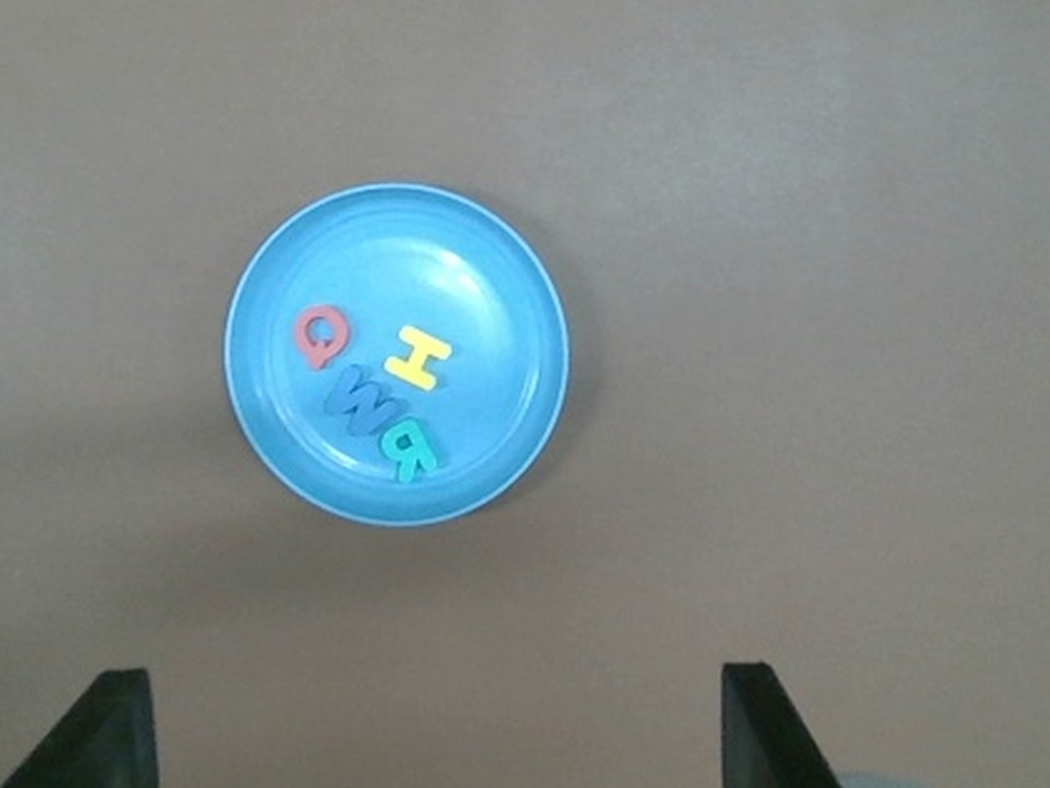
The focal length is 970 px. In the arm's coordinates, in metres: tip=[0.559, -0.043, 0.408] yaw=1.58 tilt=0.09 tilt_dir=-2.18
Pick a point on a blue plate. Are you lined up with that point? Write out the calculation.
Blue plate: pixel (395, 322)
Where the gripper would land: (528, 384)
Error right in the image ≈ -0.079 m
Error up in the image ≈ 0.037 m
Image right, in the arm's axes = (cos(yaw), sin(yaw)) = (cos(1.58), sin(1.58)) = (-0.009, 1.000)
Image up, in the arm's axes = (-sin(yaw), cos(yaw)) = (-1.000, -0.009)
Move = error right × image right + error up × image up = -0.079 × (-0.009, 1.000) + 0.037 × (-1.000, -0.009) = (-0.036, -0.079) m
Goal = tip + move = (0.559, -0.043) + (-0.036, -0.079) = (0.523, -0.122) m
Distance to move = √((-0.036)² + (-0.079)²) = 0.087 m
Lined up (within 0.02 m)? 0.087 ≥ 0.02, so no
